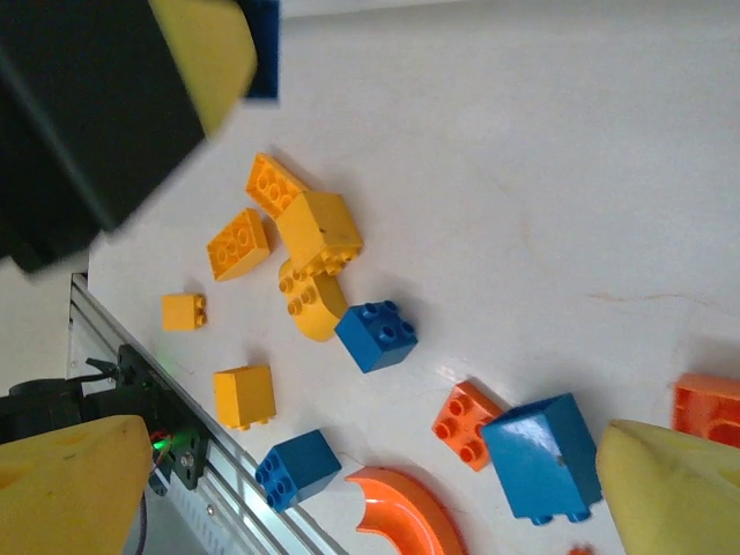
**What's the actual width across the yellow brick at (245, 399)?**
Around 4.3 cm across.

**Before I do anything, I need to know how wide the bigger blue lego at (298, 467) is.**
Best guess: 4.9 cm.

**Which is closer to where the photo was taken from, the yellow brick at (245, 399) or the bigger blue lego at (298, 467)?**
The bigger blue lego is nearer the lens.

